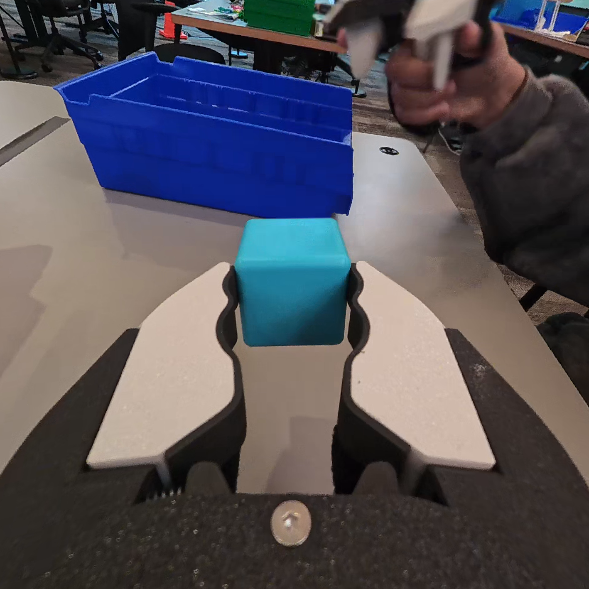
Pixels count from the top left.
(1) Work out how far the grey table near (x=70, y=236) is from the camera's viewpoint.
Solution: 0.318 m
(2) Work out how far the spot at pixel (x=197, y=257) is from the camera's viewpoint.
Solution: 0.321 m
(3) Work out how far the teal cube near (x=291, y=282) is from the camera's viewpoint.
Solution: 0.120 m
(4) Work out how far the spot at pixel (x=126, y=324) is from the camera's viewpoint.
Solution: 0.256 m
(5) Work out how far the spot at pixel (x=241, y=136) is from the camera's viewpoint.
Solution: 0.313 m
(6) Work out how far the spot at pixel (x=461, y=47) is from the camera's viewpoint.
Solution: 0.261 m
